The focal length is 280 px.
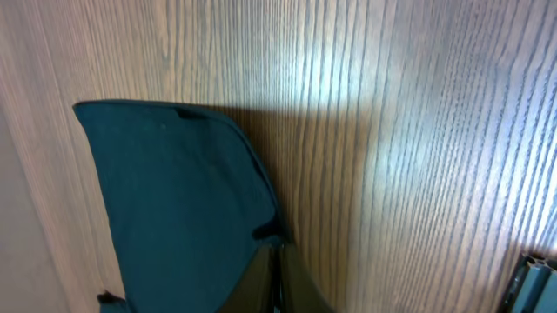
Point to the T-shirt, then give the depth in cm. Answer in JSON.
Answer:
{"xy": [174, 200], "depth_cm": 38.3}

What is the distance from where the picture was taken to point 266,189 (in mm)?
313

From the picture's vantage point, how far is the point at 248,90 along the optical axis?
0.29m

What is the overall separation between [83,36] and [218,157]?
0.776ft

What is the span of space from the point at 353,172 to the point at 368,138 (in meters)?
0.04

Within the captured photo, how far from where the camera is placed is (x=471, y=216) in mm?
241

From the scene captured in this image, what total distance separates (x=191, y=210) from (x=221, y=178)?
0.260 feet

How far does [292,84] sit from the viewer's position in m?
0.27

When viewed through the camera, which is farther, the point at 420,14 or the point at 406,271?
the point at 406,271

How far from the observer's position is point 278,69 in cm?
26.7

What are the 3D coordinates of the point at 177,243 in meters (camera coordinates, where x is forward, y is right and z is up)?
(0.412, -0.144, -0.130)

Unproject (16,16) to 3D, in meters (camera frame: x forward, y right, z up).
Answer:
(0.391, -0.362, 0.194)

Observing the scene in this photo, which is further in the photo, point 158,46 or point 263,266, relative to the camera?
point 158,46

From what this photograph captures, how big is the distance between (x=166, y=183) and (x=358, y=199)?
0.25 metres

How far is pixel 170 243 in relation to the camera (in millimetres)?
419

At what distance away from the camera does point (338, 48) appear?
24.0cm

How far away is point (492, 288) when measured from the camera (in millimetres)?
254
